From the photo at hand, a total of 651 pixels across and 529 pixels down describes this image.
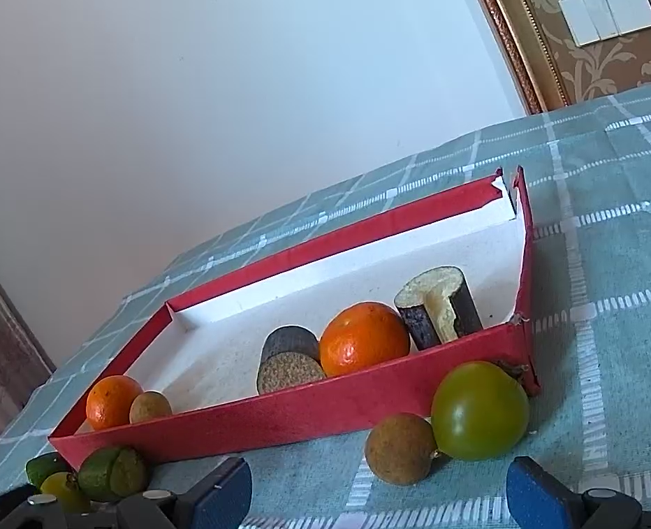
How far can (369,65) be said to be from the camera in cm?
90.5

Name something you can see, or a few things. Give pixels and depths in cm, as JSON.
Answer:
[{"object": "green tomato", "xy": [480, 411], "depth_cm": 15.9}, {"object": "brown fruit", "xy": [401, 449], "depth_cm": 17.2}, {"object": "red box", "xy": [281, 421], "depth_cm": 23.0}]

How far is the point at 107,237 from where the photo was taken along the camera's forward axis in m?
1.07

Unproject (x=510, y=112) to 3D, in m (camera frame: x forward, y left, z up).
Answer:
(0.905, -0.334, 0.292)

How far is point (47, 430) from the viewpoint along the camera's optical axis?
451 mm

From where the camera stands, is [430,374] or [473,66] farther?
[473,66]

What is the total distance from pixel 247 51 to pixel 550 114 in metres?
0.57

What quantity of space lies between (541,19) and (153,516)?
90.7cm

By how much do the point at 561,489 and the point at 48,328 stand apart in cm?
130.2

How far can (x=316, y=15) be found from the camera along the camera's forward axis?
0.88m

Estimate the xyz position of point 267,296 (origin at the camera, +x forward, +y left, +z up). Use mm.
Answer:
(424, 48, -25)

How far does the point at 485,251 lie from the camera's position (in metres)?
0.32

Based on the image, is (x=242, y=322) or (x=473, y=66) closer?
(x=242, y=322)

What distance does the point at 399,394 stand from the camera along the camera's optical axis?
0.667 ft

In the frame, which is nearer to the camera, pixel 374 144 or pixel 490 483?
pixel 490 483

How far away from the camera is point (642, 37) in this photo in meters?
0.74

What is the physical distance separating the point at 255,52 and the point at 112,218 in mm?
454

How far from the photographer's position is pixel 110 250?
42.63 inches
